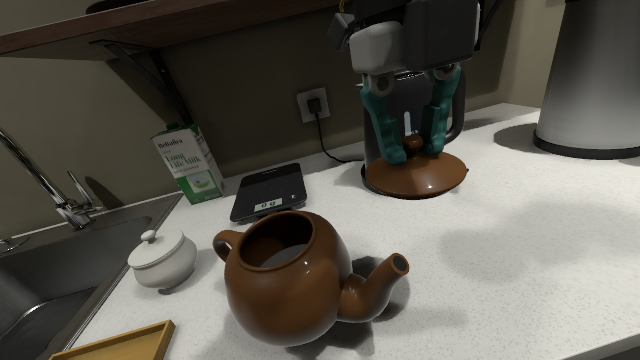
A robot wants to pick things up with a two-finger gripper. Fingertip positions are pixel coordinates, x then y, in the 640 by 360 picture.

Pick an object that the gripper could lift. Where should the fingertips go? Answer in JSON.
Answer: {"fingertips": [[125, 269], [188, 233]]}

